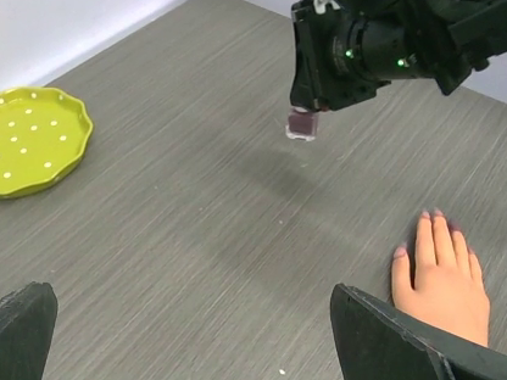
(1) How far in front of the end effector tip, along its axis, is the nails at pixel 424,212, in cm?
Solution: Around 26.3 cm
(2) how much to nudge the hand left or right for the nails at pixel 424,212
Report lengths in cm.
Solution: Right: 24.2 cm
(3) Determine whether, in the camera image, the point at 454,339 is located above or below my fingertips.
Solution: Below
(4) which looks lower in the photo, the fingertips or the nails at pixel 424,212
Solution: The fingertips
